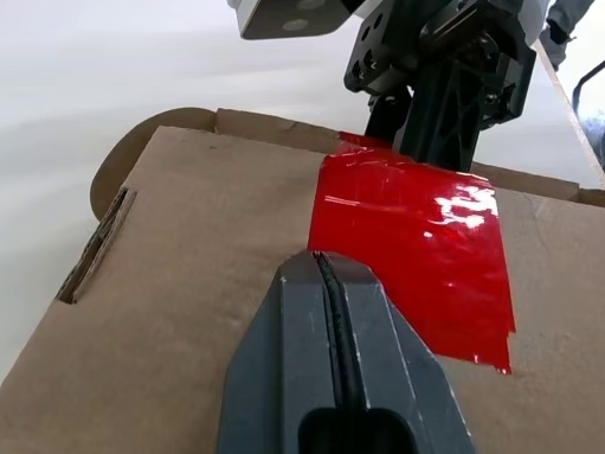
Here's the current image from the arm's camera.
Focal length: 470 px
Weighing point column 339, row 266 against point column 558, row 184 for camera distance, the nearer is point column 339, row 266.
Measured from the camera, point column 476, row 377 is ninety-three millimetres away.
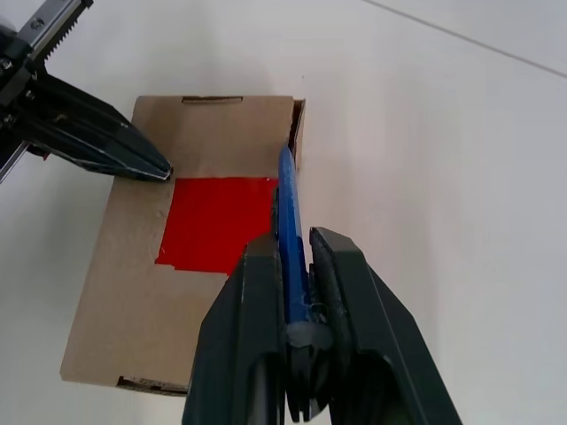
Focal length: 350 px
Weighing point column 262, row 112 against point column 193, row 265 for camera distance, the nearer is point column 193, row 265.
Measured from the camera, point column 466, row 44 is two hundred sixty-one millimetres away.
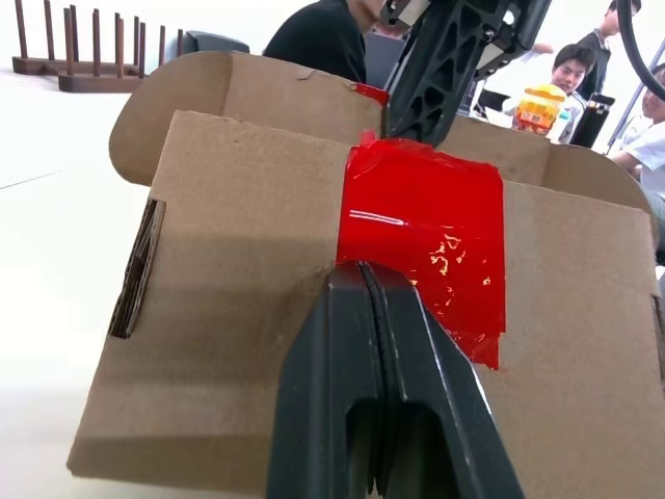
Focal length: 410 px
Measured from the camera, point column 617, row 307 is one hundred ten millimetres away.
